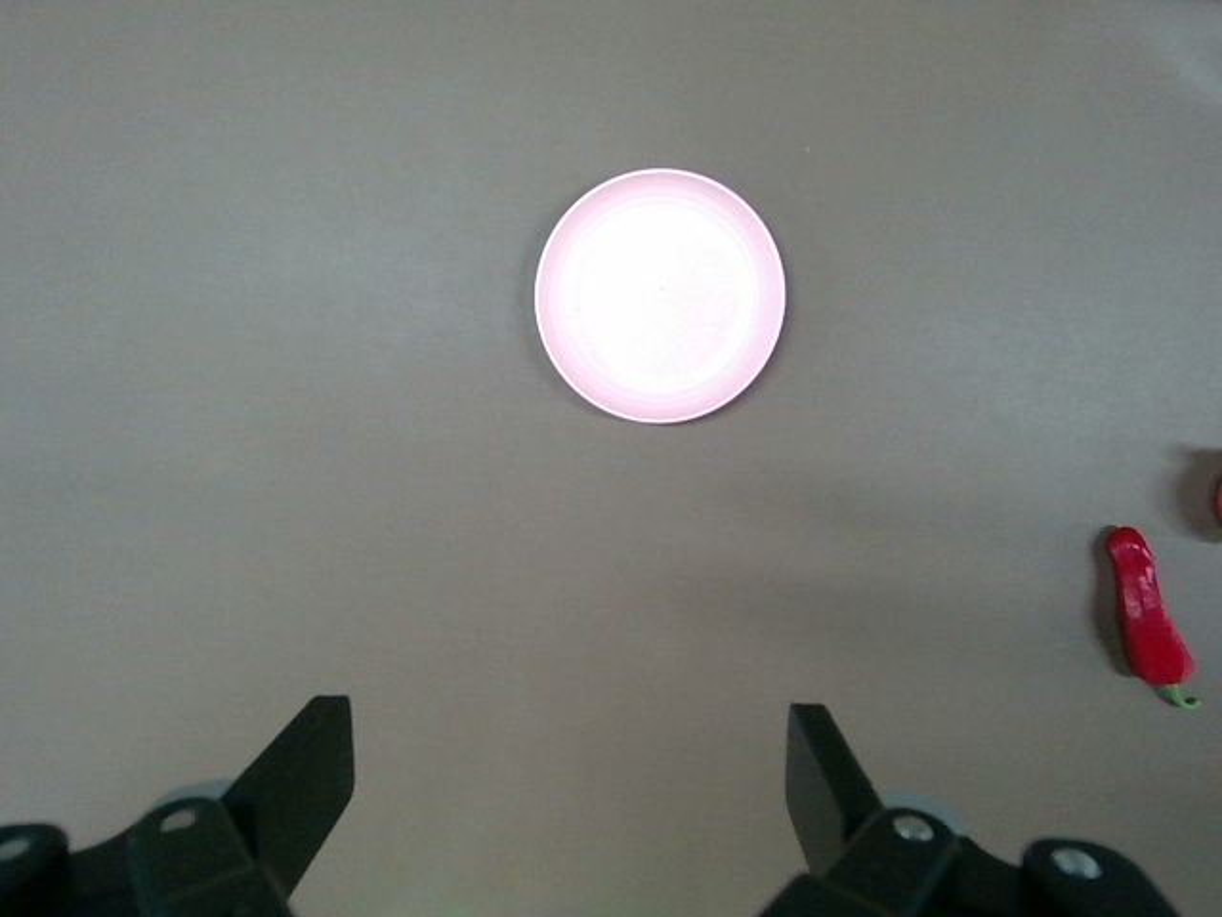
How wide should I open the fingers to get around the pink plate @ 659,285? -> 20cm
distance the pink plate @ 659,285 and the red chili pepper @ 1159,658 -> 51cm
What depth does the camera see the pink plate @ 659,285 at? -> 60cm
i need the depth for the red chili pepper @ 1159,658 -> 61cm
